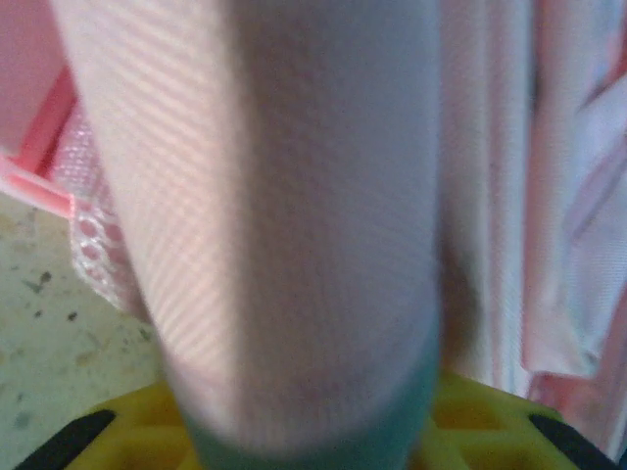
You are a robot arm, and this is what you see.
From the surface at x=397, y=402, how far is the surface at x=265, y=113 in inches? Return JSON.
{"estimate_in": 1.8}
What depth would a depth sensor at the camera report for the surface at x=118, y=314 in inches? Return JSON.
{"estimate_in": 2.8}
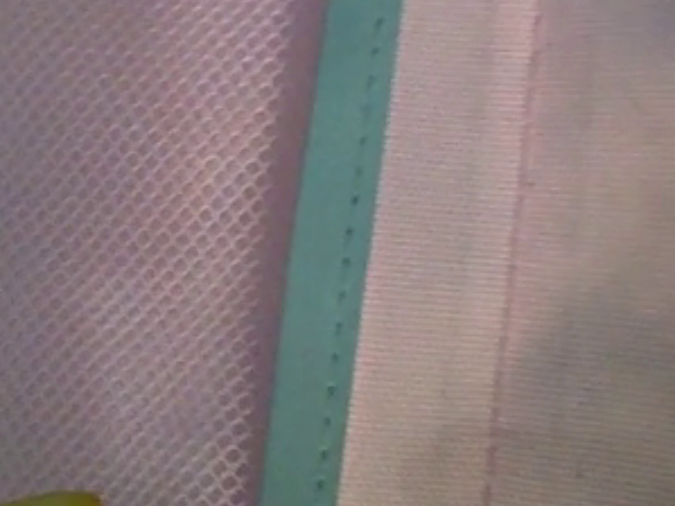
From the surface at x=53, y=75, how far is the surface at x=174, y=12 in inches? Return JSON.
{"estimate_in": 0.8}
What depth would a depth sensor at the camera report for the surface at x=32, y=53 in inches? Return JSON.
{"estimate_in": 5.4}
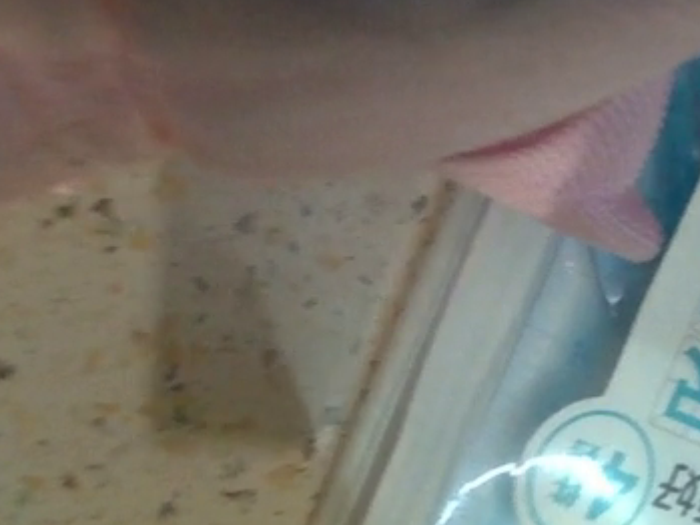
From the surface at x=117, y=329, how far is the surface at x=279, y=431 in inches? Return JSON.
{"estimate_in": 1.0}
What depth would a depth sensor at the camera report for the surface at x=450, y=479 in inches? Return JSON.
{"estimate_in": 4.3}
